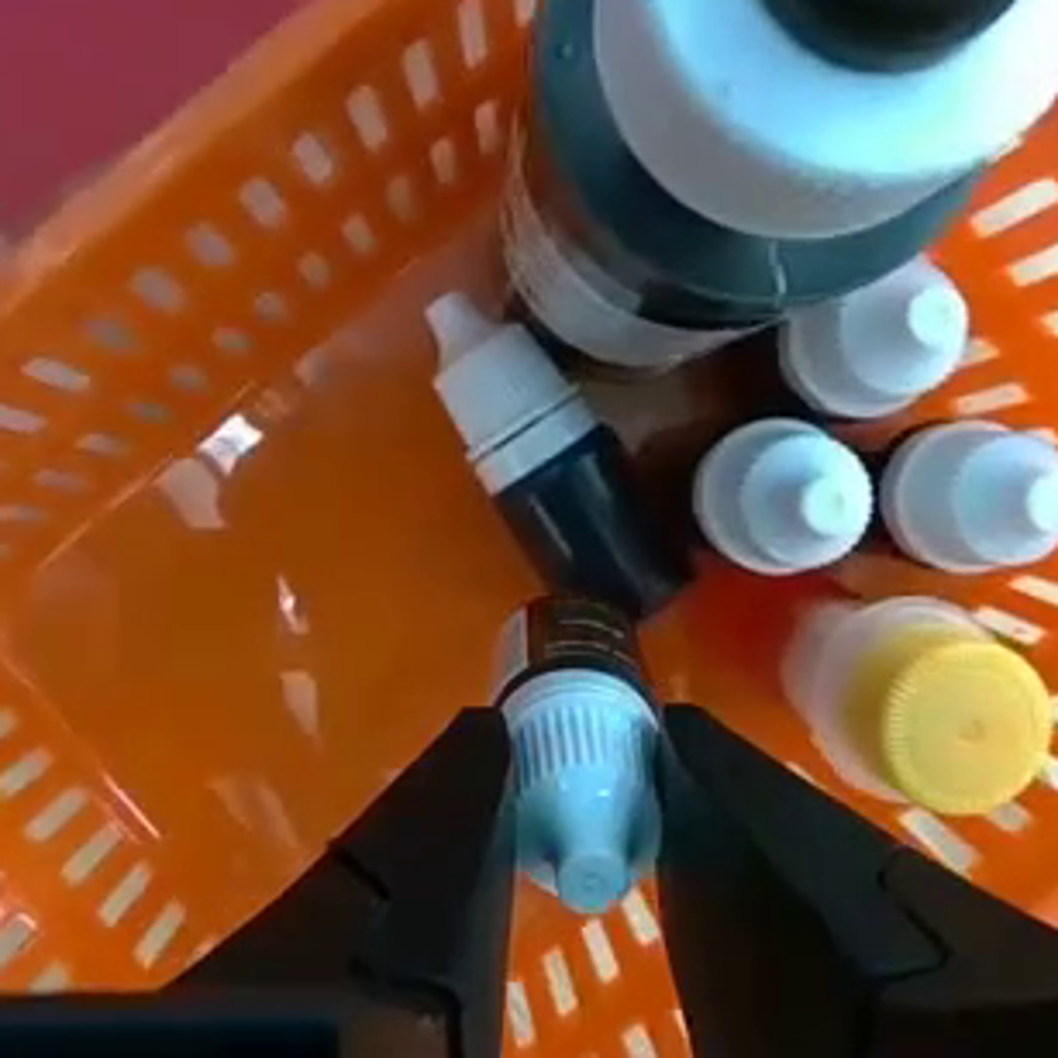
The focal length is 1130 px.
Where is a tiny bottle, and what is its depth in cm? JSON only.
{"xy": [921, 701], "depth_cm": 9.8}
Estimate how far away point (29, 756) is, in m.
0.150
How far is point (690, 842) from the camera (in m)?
0.089
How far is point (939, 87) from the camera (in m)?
0.060
